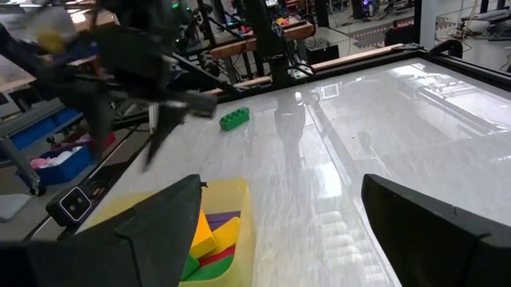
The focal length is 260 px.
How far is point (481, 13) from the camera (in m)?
3.305
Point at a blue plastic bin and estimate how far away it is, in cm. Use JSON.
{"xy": [57, 174], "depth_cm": 244.0}
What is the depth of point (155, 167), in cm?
53.6
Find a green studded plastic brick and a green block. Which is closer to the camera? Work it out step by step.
Green studded plastic brick: pixel (238, 116), depth ≈ 61.0 cm
Green block: pixel (210, 271), depth ≈ 23.4 cm
Comparison: 23.4 < 61.0
Closer to the camera: green block
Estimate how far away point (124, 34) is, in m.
0.220
